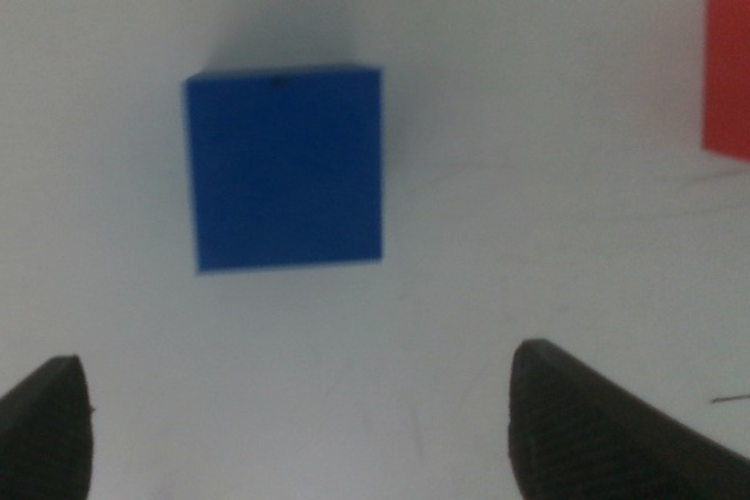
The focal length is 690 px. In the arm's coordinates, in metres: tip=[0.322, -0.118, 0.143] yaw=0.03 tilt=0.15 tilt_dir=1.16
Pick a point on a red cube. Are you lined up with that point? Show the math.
Red cube: pixel (738, 5)
Going straight down, the gripper lands at: (273, 239)
Error right in the picture ≈ 0.138 m
Error up in the picture ≈ 0.070 m
Picture right, in the arm's axes = (cos(yaw), sin(yaw)) = (cos(0.03), sin(0.03)) = (1.000, 0.030)
Picture up, in the arm's axes = (-sin(yaw), cos(yaw)) = (-0.030, 1.000)
Move = error right × picture right + error up × picture up = 0.138 × (1.000, 0.030) + 0.070 × (-0.030, 1.000) = (0.136, 0.074) m
New position = tip + move = (0.322, -0.118) + (0.136, 0.074) = (0.458, -0.044) m
Length of the move = √(0.136² + 0.074²) = 0.155 m
Lined up (within 0.02 m)? 0.155 ≥ 0.02, so no
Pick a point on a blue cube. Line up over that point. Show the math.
Blue cube: pixel (285, 124)
Going straight down, the gripper lands at: (273, 239)
Error right in the picture ≈ 0.002 m
Error up in the picture ≈ 0.043 m
Picture right, in the arm's axes = (cos(yaw), sin(yaw)) = (cos(0.03), sin(0.03)) = (1.000, 0.030)
Picture up, in the arm's axes = (-sin(yaw), cos(yaw)) = (-0.030, 1.000)
Move = error right × picture right + error up × picture up = 0.002 × (1.000, 0.030) + 0.043 × (-0.030, 1.000) = (0.001, 0.043) m
New position = tip + move = (0.322, -0.118) + (0.001, 0.043) = (0.323, -0.075) m
Length of the move = √(0.001² + 0.043²) = 0.043 m
Already lined up (within 0.02 m)? 0.043 ≥ 0.02, so no
